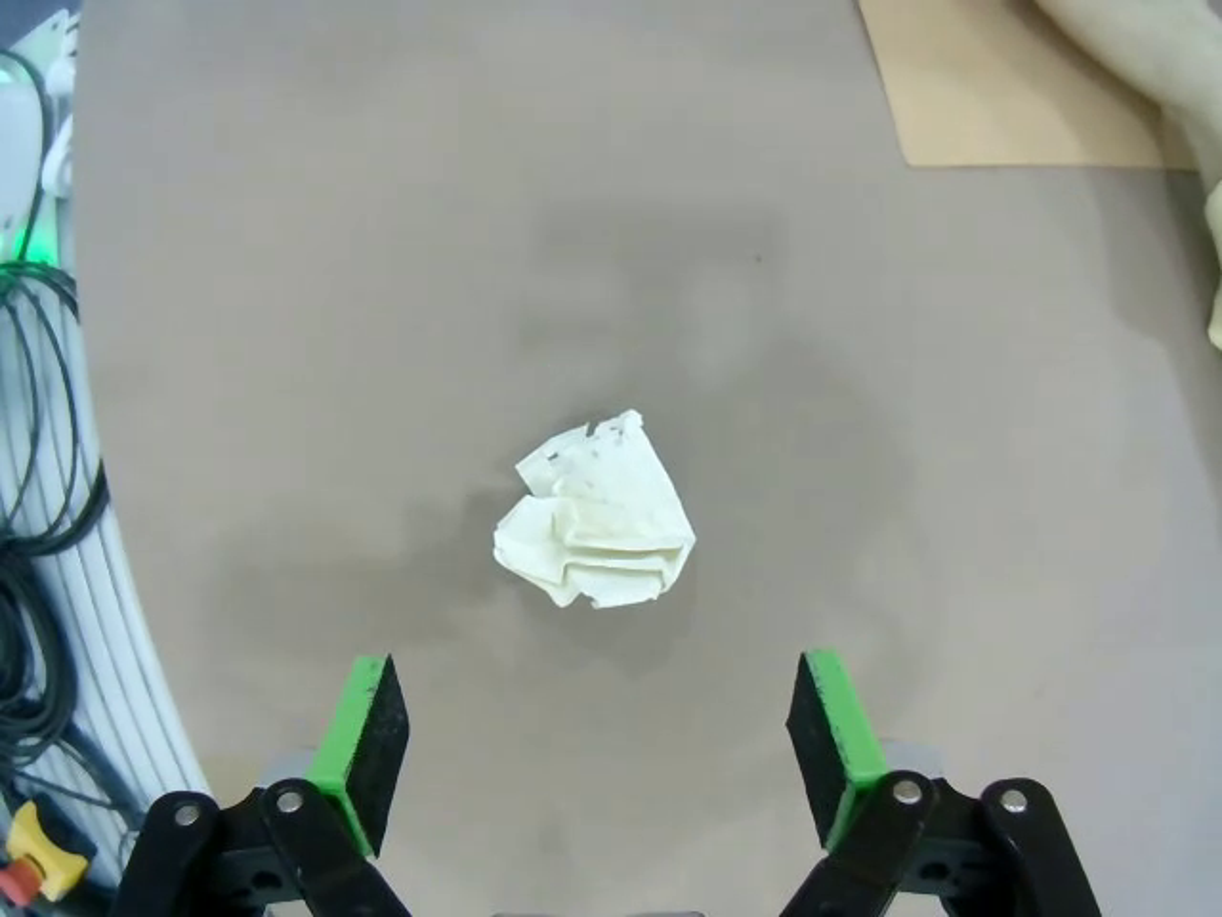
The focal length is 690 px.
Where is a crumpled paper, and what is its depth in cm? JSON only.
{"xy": [596, 512], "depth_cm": 21.9}
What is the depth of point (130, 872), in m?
0.07
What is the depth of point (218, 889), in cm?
7.6
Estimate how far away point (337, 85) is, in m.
0.21
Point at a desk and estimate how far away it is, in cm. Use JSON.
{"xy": [955, 478], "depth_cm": 22.9}
